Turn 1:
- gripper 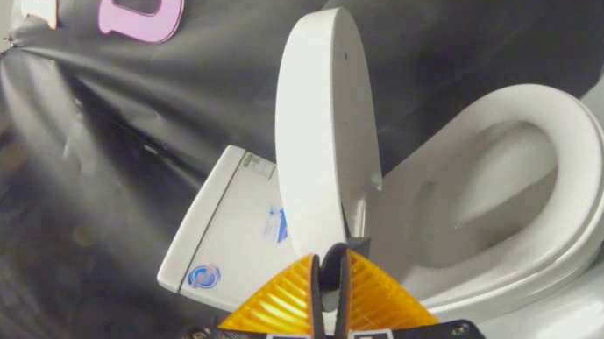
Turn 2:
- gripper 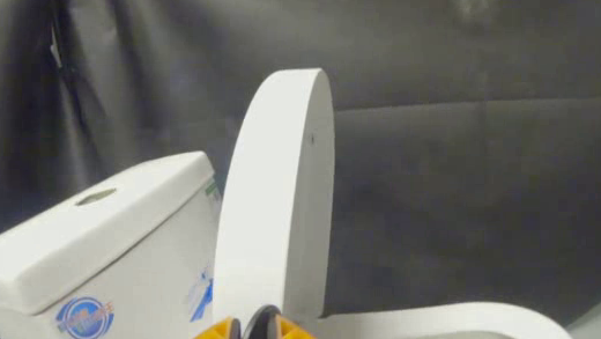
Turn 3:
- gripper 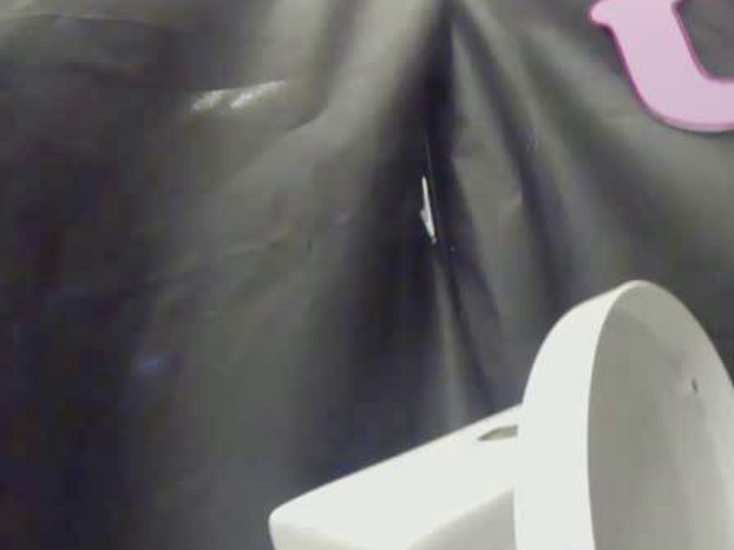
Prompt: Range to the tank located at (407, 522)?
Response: The tank located at (407, 522) sits about 7.4 inches away.

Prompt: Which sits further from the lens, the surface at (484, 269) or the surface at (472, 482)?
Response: The surface at (484, 269) is the more distant one.

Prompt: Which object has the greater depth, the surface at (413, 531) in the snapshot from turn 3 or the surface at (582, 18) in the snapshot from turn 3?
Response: The surface at (582, 18) in the snapshot from turn 3 sits farther back.

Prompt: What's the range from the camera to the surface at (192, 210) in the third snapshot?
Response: 22.9 inches or so.

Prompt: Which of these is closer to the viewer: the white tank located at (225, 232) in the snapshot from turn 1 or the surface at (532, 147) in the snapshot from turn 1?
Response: The closer one is the surface at (532, 147) in the snapshot from turn 1.

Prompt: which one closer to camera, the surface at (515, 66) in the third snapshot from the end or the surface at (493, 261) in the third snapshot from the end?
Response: The closer one is the surface at (493, 261) in the third snapshot from the end.

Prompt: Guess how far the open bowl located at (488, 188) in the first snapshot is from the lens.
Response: 16.3 inches, roughly.

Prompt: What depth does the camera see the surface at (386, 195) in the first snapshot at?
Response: About 19.9 inches from the camera.

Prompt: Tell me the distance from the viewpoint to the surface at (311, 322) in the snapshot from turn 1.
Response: It's roughly 3.5 inches from the lens.

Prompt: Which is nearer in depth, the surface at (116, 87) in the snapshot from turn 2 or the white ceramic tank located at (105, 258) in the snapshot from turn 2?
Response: The white ceramic tank located at (105, 258) in the snapshot from turn 2 is the nearer one.

